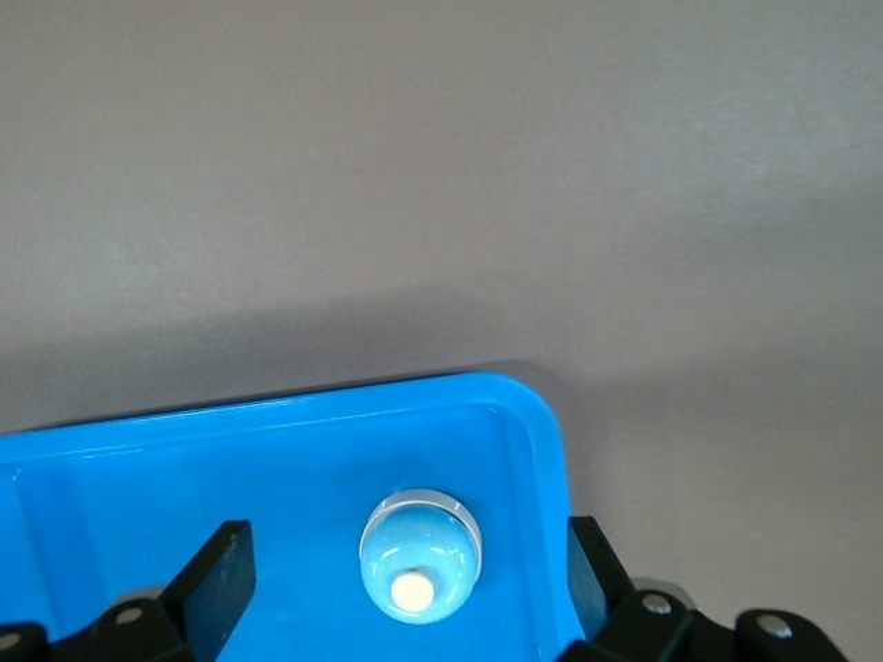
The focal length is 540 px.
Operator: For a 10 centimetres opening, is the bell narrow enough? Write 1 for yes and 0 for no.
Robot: 1
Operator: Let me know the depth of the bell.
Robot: It's 25.1 centimetres away.
